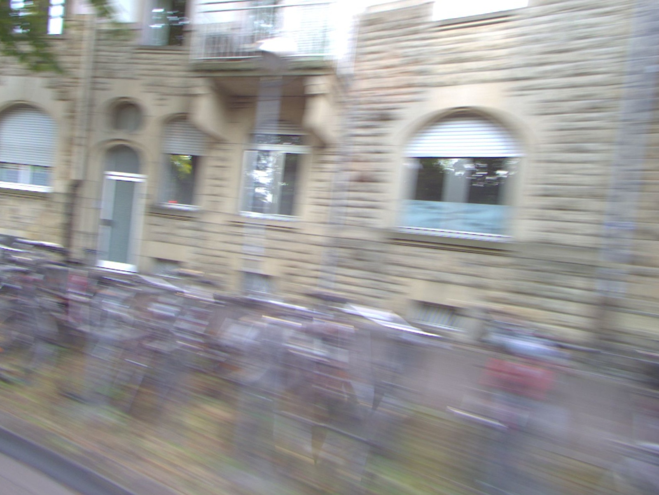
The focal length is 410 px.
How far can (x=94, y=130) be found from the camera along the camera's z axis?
9.32 m

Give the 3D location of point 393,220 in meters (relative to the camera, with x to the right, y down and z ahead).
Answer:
(1.12, -0.45, 7.21)

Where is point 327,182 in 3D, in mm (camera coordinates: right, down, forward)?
(-36, -1220, 7941)

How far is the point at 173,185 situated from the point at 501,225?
7387 mm

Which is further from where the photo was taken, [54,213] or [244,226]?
[54,213]

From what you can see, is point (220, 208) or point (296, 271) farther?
point (220, 208)

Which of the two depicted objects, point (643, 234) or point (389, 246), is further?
point (389, 246)

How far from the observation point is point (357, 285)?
24.2 feet

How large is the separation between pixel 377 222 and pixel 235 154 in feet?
11.3

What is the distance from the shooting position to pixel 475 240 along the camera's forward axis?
646 centimetres

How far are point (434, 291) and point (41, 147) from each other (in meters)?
9.85

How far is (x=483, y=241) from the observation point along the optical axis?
641 cm

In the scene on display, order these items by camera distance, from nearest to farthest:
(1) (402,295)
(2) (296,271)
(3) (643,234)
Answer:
(3) (643,234) < (1) (402,295) < (2) (296,271)

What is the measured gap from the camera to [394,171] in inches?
286

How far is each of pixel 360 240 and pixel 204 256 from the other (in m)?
3.49

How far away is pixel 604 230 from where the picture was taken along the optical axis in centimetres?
590

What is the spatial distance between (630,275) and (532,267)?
1.19 m

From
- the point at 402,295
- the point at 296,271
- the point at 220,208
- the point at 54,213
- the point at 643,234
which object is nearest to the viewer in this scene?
the point at 643,234

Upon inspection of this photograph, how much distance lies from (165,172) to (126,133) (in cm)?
117

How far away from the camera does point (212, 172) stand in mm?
8668

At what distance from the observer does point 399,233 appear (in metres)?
7.11

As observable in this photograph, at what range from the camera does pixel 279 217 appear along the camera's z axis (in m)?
8.51

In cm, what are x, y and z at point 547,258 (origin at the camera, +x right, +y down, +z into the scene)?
(319, 16, 609)
